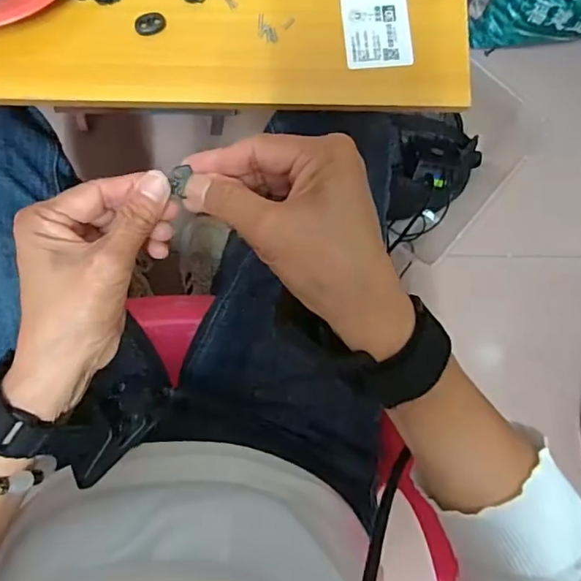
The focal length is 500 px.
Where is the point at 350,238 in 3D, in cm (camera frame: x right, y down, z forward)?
(2.5, -2.6, 23.4)

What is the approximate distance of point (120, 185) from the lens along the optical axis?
0.840 ft

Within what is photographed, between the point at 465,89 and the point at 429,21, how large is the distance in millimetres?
58

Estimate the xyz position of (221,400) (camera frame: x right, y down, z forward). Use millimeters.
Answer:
(-64, 88, 438)

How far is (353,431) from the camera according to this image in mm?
448

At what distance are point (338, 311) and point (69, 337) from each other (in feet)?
0.42

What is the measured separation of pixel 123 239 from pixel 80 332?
0.05 meters

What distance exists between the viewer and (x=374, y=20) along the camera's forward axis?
35.9 cm

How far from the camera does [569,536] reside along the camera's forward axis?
298mm

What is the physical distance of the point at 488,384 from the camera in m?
1.26

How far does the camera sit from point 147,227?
257 millimetres

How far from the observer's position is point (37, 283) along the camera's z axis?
9.37 inches

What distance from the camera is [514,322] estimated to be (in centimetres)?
119.7

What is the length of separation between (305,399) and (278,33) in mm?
296

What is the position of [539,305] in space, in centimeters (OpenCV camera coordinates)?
(50.6, 1.4, 115.0)

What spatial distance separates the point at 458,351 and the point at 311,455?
93.3 cm

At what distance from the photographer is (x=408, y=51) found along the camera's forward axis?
1.193 ft
